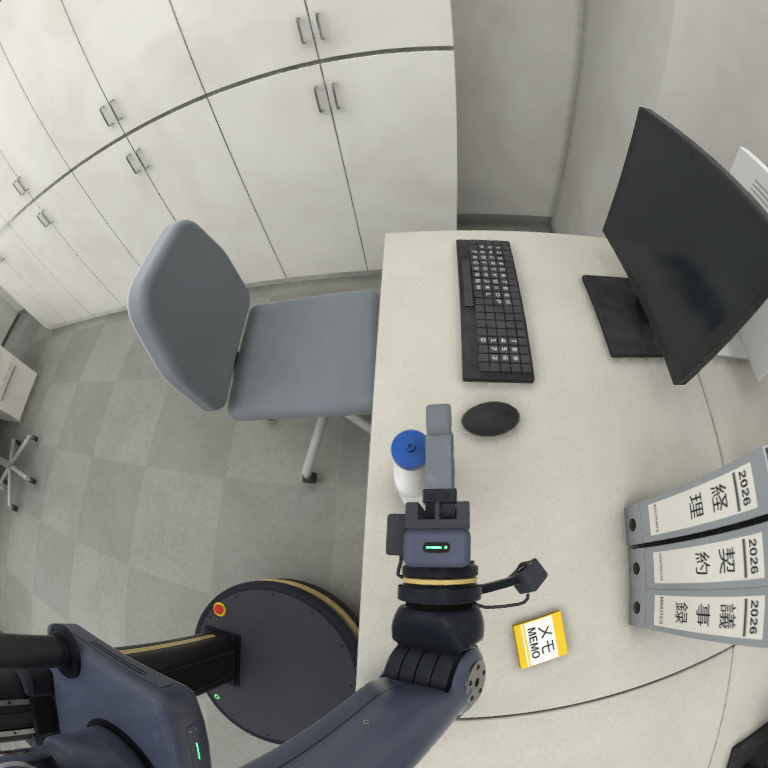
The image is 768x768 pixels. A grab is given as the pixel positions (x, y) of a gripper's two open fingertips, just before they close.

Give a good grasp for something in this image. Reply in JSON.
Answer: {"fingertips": [[510, 647], [566, 629]]}

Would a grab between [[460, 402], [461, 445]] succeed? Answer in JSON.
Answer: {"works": false, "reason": "slips"}

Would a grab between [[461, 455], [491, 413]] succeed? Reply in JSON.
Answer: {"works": false, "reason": "finger_hits_object"}

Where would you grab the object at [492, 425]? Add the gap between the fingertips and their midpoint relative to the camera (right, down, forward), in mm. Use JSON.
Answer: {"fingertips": [[482, 398], [491, 444]], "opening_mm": 81, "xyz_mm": [168, 60, 546]}

